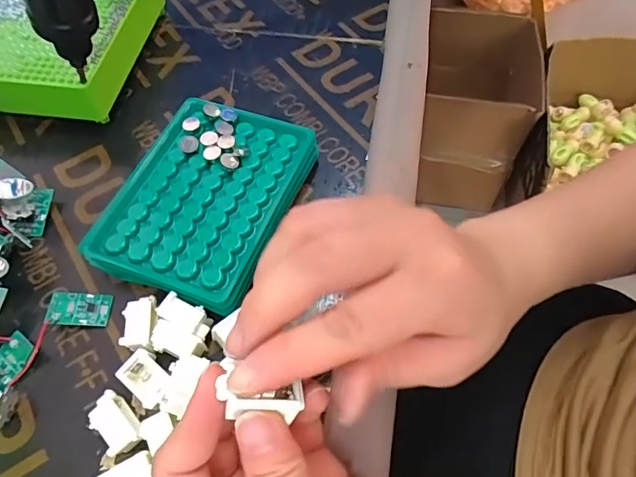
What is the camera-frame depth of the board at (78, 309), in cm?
26.9
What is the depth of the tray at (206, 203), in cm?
29.3
